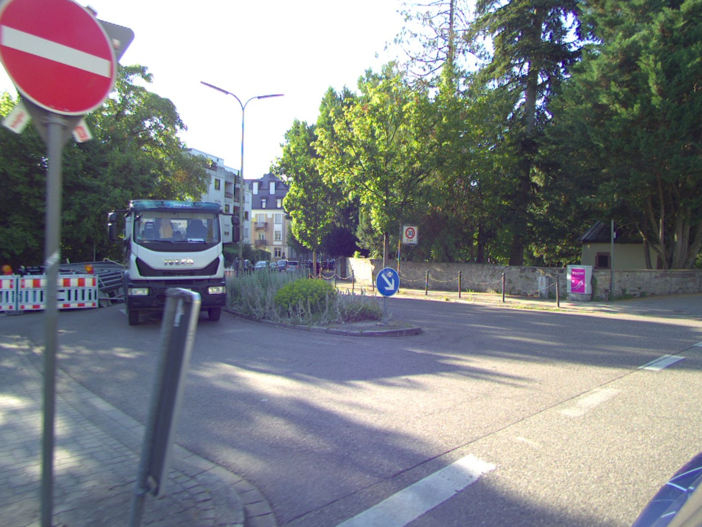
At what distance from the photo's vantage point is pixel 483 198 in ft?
86.4

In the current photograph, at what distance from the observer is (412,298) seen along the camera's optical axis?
1903 cm

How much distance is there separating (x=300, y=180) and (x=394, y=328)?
22648 mm

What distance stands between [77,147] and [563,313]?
808 inches

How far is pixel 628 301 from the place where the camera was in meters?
16.9

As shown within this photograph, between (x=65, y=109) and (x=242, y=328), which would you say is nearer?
(x=65, y=109)

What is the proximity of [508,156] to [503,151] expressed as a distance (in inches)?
149

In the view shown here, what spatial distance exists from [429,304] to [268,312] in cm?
657

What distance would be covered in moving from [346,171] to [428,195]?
506cm

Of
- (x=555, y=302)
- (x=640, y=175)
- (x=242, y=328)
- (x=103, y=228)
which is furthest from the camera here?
(x=103, y=228)

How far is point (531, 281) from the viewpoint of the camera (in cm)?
1999

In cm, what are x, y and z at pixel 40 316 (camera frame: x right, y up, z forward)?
(-840, -139, 1194)

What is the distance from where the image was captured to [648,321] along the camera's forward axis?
12.3m

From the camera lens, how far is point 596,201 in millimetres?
24153

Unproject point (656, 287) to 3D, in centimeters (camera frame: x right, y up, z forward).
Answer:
(1142, -84, 1878)

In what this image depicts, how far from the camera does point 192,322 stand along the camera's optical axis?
11.0 meters

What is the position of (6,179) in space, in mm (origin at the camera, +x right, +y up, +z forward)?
(-13907, 3262, 17551)

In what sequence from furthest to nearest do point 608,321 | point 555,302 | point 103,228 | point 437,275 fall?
point 437,275 → point 103,228 → point 555,302 → point 608,321

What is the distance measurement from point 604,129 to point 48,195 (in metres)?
22.4

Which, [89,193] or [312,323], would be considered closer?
[312,323]

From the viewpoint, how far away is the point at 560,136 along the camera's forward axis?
66.7ft

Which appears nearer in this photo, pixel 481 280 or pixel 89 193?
pixel 89 193

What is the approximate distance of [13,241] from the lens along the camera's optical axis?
59.9ft
